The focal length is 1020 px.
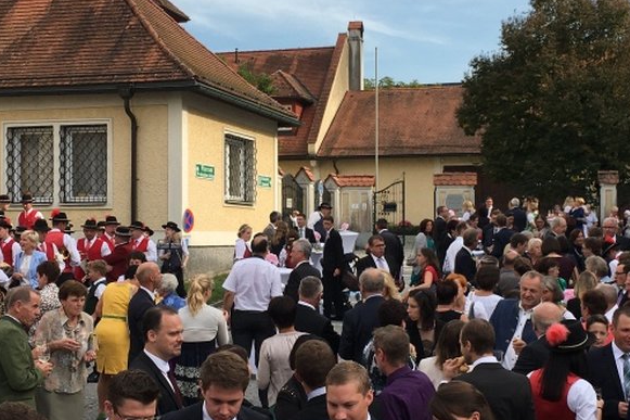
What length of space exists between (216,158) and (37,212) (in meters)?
4.39

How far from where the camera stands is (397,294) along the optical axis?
33.1 ft

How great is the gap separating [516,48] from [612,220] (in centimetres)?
2198

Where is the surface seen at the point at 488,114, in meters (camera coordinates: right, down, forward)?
(6.52, -3.59, 38.55)

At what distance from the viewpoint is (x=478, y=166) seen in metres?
44.2

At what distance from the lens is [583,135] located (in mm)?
35912

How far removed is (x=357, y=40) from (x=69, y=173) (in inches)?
1236

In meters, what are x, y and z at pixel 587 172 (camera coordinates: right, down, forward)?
(9.67, -1.35, 36.40)

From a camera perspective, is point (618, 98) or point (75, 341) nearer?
point (75, 341)

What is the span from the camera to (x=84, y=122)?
71.8 feet

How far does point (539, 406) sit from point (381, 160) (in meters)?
39.6

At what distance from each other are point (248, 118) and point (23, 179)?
571 centimetres

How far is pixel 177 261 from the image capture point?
647 inches

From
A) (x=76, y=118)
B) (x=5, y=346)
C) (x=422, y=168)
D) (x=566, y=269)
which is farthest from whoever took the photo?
(x=422, y=168)

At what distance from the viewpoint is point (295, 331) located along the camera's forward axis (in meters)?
7.85

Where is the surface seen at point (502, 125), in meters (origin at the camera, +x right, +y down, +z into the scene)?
(6.94, -3.13, 37.92)

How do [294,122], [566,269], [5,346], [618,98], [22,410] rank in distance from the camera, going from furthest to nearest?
1. [618,98]
2. [294,122]
3. [566,269]
4. [5,346]
5. [22,410]

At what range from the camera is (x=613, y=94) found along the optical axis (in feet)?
115

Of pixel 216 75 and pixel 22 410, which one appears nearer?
pixel 22 410

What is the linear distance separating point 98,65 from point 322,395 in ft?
56.7

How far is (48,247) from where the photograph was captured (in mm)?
15594

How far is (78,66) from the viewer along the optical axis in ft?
71.6

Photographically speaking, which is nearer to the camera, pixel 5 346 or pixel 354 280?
pixel 5 346
